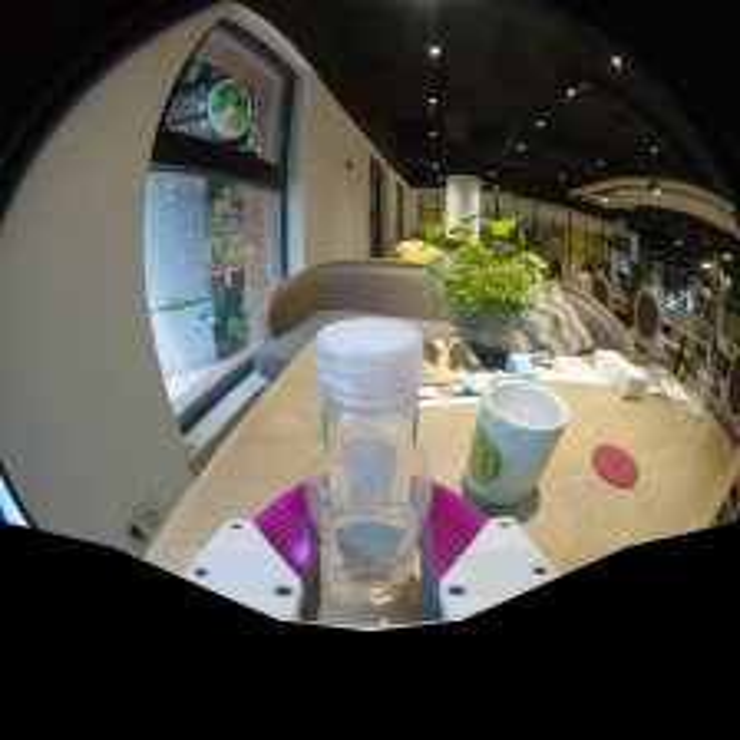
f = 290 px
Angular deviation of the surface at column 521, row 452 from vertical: 2°
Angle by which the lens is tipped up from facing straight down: 65°
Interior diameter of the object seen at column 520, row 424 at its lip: 0.081 m
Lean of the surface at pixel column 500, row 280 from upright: 25°
